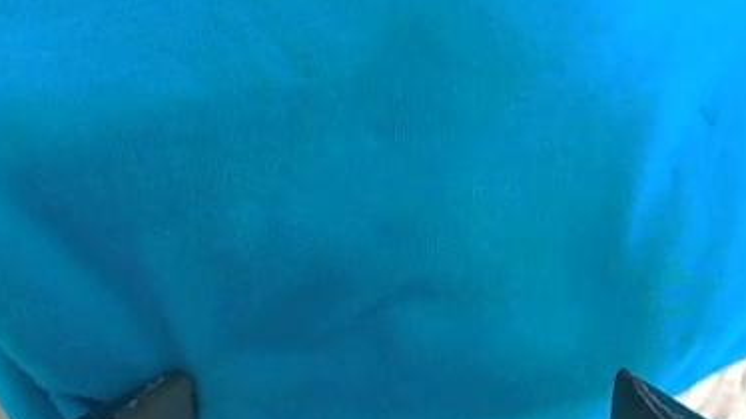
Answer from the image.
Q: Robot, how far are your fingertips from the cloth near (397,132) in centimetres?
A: 4.9 centimeters
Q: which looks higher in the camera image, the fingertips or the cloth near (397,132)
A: the cloth near (397,132)
